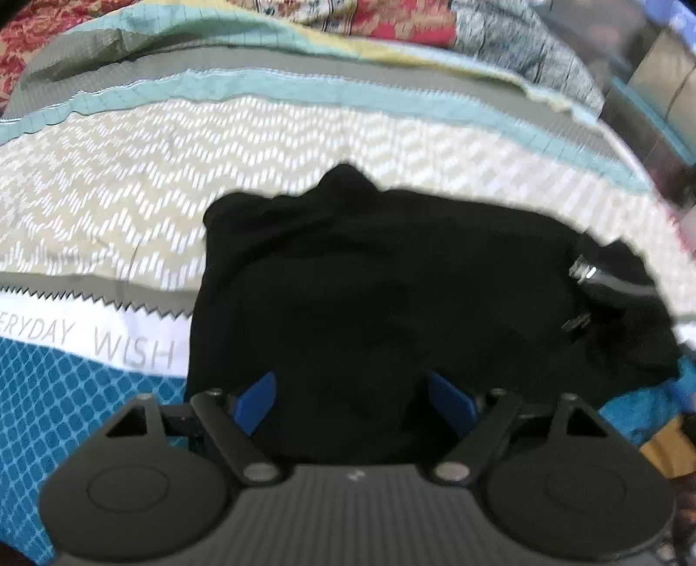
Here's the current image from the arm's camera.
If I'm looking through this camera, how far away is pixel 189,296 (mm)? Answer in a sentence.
From where the picture was taken, pixel 189,296 is about 193 mm away.

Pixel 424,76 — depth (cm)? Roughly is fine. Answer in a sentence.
The estimated depth of pixel 424,76 from the camera is 44 cm.

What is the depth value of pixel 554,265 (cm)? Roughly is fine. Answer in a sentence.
Pixel 554,265 has a depth from the camera of 24 cm.

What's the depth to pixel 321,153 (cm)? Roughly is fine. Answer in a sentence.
The camera is separated from pixel 321,153 by 29 cm.

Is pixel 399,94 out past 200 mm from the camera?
Yes

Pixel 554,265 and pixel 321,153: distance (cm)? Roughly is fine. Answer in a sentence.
Going straight from pixel 554,265 to pixel 321,153 covers 24 cm.

